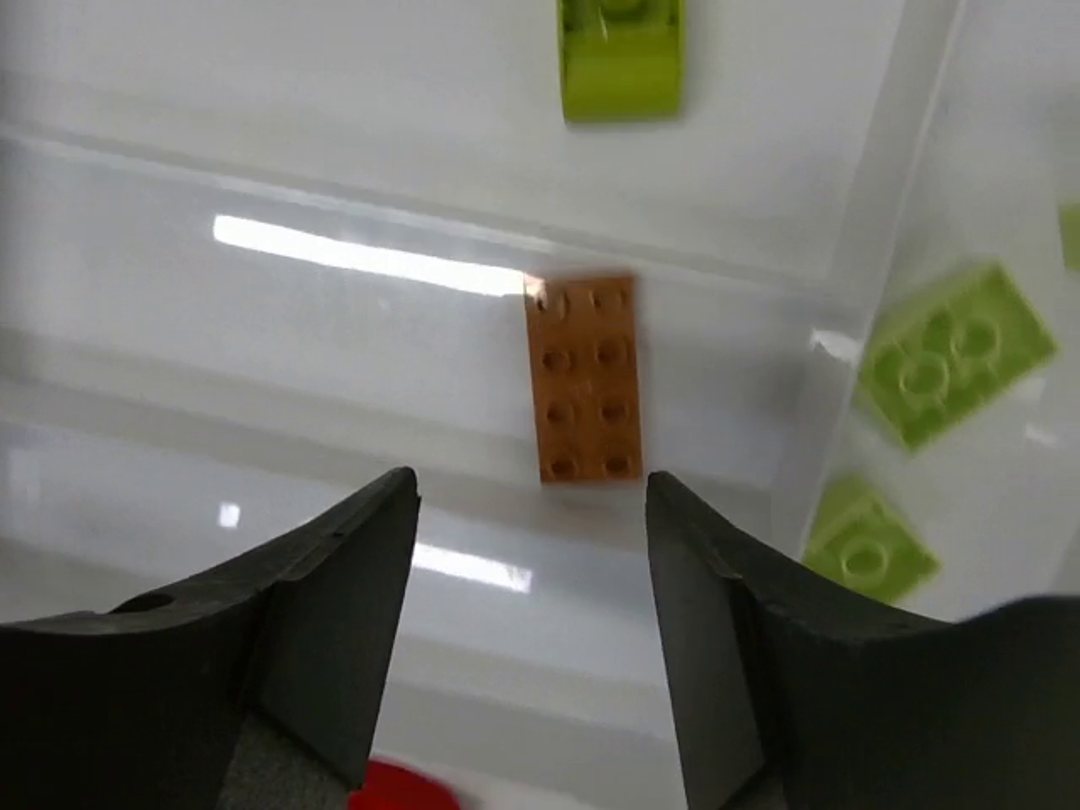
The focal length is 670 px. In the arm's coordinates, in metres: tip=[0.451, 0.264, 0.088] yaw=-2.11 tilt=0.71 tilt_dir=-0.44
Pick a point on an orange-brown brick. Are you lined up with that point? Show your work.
Orange-brown brick: pixel (583, 346)
Going straight down, the gripper lands at: (552, 435)
Gap right in the picture ≈ 0.009 m
Gap up in the picture ≈ 0.028 m
Picture right, in the arm's axes = (cos(yaw), sin(yaw)) = (cos(-2.11), sin(-2.11)) = (-0.513, -0.858)
Picture up, in the arm's axes = (-sin(yaw), cos(yaw)) = (0.858, -0.513)
Move = gap right * picture right + gap up * picture up = 0.009 * (-0.513, -0.858) + 0.028 * (0.858, -0.513) = (0.019, -0.022) m
Goal = tip + move = (0.451, 0.264) + (0.019, -0.022) = (0.470, 0.242) m
Length of the move = sqrt(0.019^2 + (-0.022)^2) = 0.029 m
Lined up (within 0.02 m)? 0.029 >= 0.02, so no
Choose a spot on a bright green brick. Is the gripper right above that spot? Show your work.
Bright green brick: pixel (969, 336)
Going straight down, the gripper lands at: (552, 435)
Gap right in the picture ≈ 0.114 m
Gap up in the picture ≈ 0.031 m
Picture right, in the arm's axes = (cos(yaw), sin(yaw)) = (cos(-2.11), sin(-2.11)) = (-0.513, -0.858)
Picture up, in the arm's axes = (-sin(yaw), cos(yaw)) = (0.858, -0.513)
Move = gap right * picture right + gap up * picture up = 0.114 * (-0.513, -0.858) + 0.031 * (0.858, -0.513) = (-0.032, -0.114) m
Goal = tip + move = (0.451, 0.264) + (-0.032, -0.114) = (0.419, 0.150) m
Length of the move = sqrt((-0.032)^2 + (-0.114)^2) = 0.118 m
Lined up (within 0.02 m)? 0.118 >= 0.02, so no
